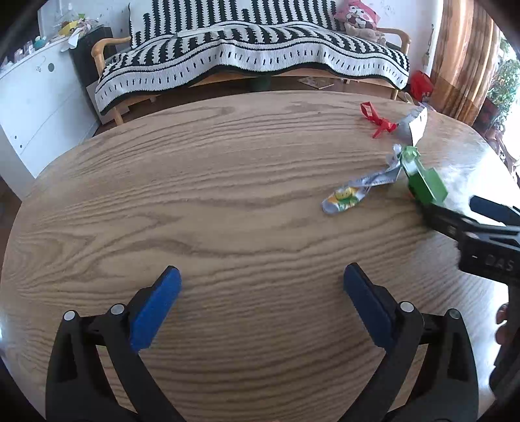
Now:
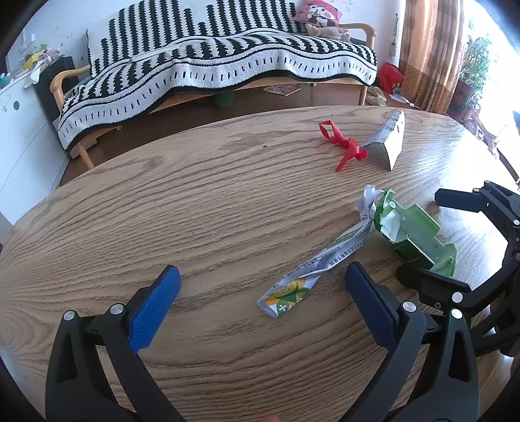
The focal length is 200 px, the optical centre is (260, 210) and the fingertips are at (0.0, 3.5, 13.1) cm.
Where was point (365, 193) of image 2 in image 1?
[394, 149]
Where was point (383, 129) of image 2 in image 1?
[409, 115]
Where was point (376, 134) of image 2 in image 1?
[403, 118]
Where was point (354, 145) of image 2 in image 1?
[387, 122]
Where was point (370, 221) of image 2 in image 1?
[397, 166]
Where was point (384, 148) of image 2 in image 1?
[409, 128]
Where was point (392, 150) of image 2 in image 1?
[415, 132]
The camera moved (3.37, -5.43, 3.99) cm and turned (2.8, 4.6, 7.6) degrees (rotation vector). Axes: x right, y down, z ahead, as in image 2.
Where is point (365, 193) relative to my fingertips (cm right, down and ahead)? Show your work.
Same point in image 1: (394, 149)
Lens distortion: too large to triangulate
Depth by eye ≈ 12.6 cm
Right of the camera ≈ 7.3 cm
Down from the camera ≈ -1.2 cm
Offset = (right, down, depth) - fingertips = (7.3, -1.2, 12.6) - (0.0, 3.5, 13.1) = (7.3, -4.7, -0.5) cm
Between the fingers? no
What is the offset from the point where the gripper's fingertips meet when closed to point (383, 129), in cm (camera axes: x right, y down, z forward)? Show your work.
Same point in image 1: (409, 115)
Lens distortion: too large to triangulate
Depth by eye ≈ 17.1 cm
Right of the camera ≈ 13.1 cm
Down from the camera ≈ -8.7 cm
Offset = (right, down, depth) - fingertips = (13.1, -8.7, 17.1) - (0.0, 3.5, 13.1) = (13.1, -12.2, 4.0) cm
Between the fingers? no
